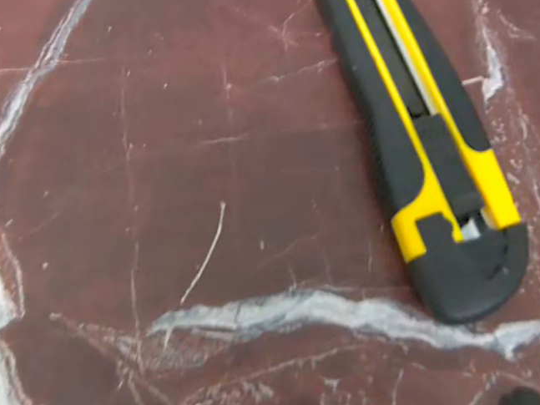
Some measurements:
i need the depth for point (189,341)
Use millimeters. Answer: 188 mm.
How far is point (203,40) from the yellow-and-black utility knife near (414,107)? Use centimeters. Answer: 8.4 cm.
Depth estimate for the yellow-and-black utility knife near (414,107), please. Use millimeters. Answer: 198 mm.
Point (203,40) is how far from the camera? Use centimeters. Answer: 21.8 cm.
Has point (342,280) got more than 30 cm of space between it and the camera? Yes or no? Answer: No.
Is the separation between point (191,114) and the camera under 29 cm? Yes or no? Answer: Yes.
